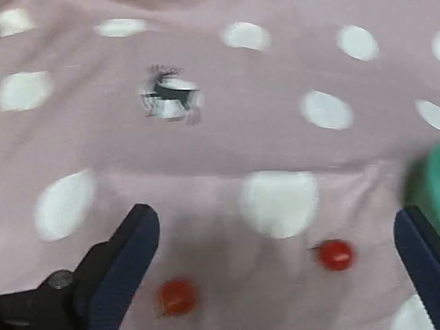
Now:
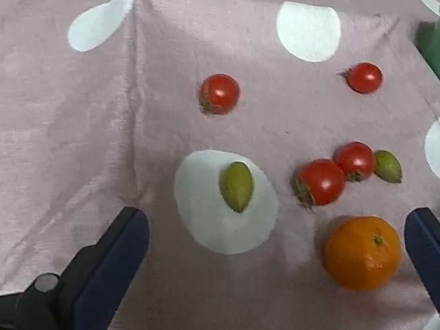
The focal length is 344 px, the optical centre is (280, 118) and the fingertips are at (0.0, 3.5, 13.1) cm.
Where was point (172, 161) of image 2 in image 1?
out of view
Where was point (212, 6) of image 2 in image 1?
[175, 188]
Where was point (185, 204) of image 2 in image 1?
out of view
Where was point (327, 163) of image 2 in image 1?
out of view
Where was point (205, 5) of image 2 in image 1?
[168, 187]
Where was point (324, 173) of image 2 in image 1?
out of view
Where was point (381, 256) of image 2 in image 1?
out of view
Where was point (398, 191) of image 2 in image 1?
out of view
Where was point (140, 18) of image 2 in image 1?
[100, 211]
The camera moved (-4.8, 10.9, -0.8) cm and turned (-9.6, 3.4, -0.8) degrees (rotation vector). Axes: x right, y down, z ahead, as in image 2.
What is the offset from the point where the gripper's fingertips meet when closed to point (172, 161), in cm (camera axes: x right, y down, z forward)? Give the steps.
Same point in image 1: out of view, so can't triangulate
Depth by eye ≈ 19.1 cm
Right of the camera ≈ -6.3 cm
Down from the camera ≈ 2.5 cm
From the fingertips = (right, down, depth) − fingertips = (-6.3, 2.5, 19.1) − (0.0, 3.5, 13.1) = (-6.3, -1.0, 6.0) cm
Would the fingertips close on that exact spot? no
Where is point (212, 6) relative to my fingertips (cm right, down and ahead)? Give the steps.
Same point in image 1: (175, 188)
Lens distortion: too large to triangulate
Depth by eye ≈ 28.0 cm
Right of the camera ≈ -5.9 cm
Down from the camera ≈ -9.6 cm
From the fingertips = (right, down, depth) − fingertips = (-5.9, -9.6, 28.0) − (0.0, 3.5, 13.1) = (-5.9, -13.1, 14.9) cm
Would the fingertips close on that exact spot? no
